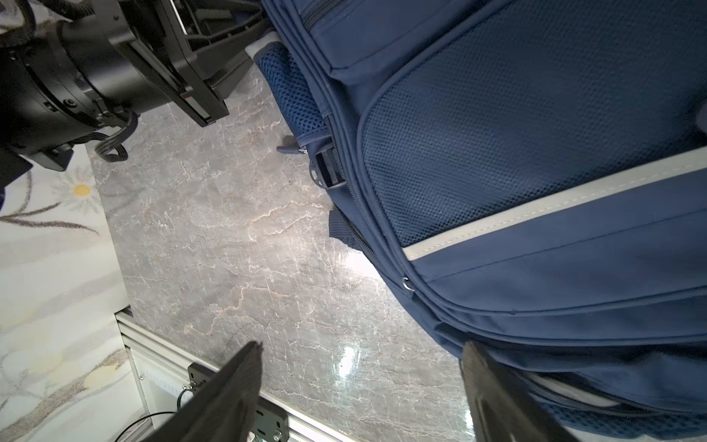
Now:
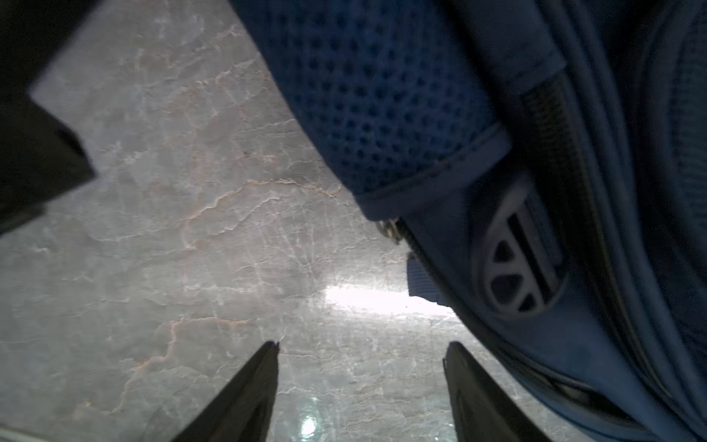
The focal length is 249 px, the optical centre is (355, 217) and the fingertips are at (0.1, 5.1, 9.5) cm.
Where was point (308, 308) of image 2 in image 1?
[329, 296]
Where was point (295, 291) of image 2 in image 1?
[321, 283]
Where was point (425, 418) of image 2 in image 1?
[409, 388]
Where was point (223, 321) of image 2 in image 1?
[273, 292]
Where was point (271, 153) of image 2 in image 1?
[307, 184]
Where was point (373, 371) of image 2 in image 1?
[373, 347]
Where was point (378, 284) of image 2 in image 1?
[379, 289]
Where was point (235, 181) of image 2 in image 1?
[283, 200]
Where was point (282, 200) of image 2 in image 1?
[314, 219]
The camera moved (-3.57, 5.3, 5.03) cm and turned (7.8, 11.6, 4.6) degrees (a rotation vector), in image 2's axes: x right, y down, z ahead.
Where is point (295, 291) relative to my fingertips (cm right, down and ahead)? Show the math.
Same point in image 1: (321, 283)
Lens distortion: small
Corrected for the turn = (321, 283) rotated by (-7.8, -11.6, -4.6) degrees = (272, 330)
Parallax in y = 330 − 291 = 39 px
Pixels from centre = 330 − 217 = 113 px
Depth = (focal length × move down − pixels from centre × move ahead) ÷ parallax = (249 × 5.3 − 113 × 5.03) ÷ 39 = (1319.7 − 568.39) ÷ 39 = 751.31 ÷ 39 = 19.3 cm
Right of the camera ≈ -4.6 cm
Down from the camera ≈ 5.4 cm
From the fingertips = (right, down, depth) − fingertips = (-4.6, 5.4, 19.3) − (0.1, 5.1, 9.5) = (-4.7, 0.3, 9.8) cm
Would closing now pinch that exact spot? no
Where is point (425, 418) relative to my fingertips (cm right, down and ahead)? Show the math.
Same point in image 1: (409, 388)
Lens distortion: small
Corrected for the turn = (409, 388) rotated by (-7.8, -11.6, -4.6) degrees = (377, 433)
Parallax in x = 377 − 425 = -48 px
Pixels from centre = 377 − 355 = 22 px
Depth = (focal length × move right − pixels from centre × move ahead) ÷ parallax = (249 × (-3.57) − 22 × 5.03) ÷ (-48) = (-888.93 − 110.66) ÷ (-48) = -999.59 ÷ (-48) = 20.8 cm
Right of the camera ≈ 5.9 cm
Down from the camera ≈ 15.7 cm
From the fingertips = (right, down, depth) − fingertips = (5.9, 15.7, 20.8) − (0.1, 5.1, 9.5) = (5.8, 10.6, 11.3) cm
Would closing now pinch that exact spot? no
